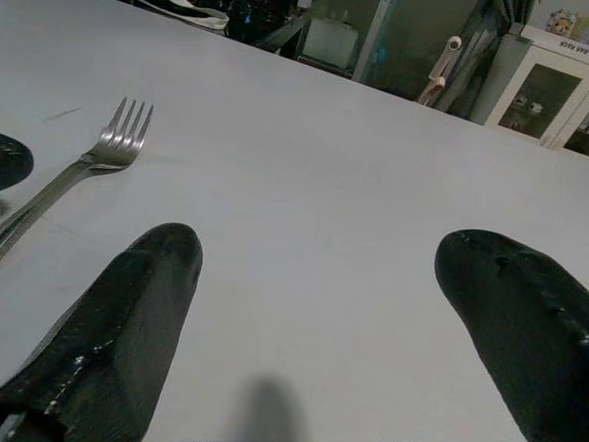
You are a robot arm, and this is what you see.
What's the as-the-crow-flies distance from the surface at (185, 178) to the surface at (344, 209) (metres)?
about 0.103 meters
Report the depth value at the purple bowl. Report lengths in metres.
This photo doesn't show any purple bowl.
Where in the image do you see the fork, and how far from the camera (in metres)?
(92, 161), 0.208 meters
